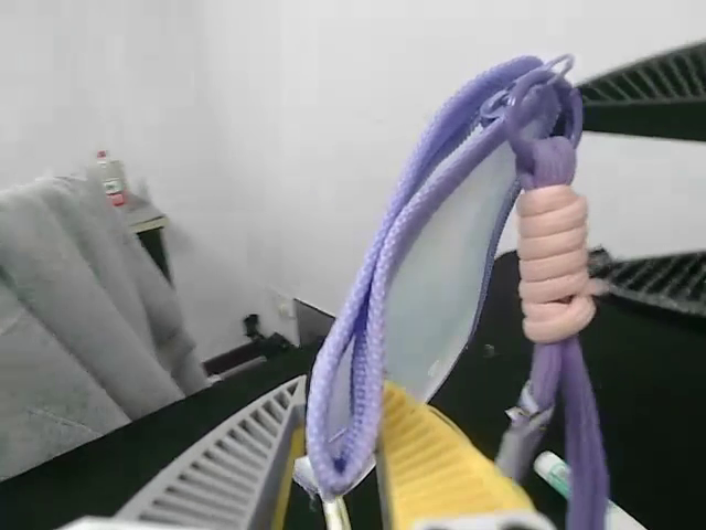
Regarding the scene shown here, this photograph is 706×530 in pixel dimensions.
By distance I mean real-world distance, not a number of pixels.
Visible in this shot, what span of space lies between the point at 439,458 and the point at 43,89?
1.99 m

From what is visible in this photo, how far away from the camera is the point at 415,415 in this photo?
109mm

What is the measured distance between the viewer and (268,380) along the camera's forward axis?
57.7 cm

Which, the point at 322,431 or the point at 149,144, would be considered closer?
the point at 322,431

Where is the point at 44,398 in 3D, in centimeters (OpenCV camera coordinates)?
(-27.7, 12.9, 46.9)

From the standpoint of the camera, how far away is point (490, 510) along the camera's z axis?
81mm

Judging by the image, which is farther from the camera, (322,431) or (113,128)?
(113,128)

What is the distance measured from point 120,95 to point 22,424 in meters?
1.56

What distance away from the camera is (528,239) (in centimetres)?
14.2

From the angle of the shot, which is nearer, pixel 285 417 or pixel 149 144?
pixel 285 417

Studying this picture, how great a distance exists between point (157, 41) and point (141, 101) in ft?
0.69

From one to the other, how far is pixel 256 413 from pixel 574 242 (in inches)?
3.70

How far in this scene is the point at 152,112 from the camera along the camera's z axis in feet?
5.93

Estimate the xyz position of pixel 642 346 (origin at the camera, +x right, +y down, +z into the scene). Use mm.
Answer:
(332, 95, 554)

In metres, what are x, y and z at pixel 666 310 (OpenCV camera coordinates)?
(0.090, 0.014, 0.139)

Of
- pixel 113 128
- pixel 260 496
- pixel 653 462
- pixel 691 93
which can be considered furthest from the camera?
pixel 113 128

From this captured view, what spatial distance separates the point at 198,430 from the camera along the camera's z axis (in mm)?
508

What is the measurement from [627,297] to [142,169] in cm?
192.3

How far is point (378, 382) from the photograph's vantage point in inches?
4.04

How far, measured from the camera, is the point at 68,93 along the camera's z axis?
1.72 metres

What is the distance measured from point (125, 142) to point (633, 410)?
1798 mm

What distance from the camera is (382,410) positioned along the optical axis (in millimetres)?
103

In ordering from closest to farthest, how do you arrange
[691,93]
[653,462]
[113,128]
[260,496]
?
[260,496] → [691,93] → [653,462] → [113,128]
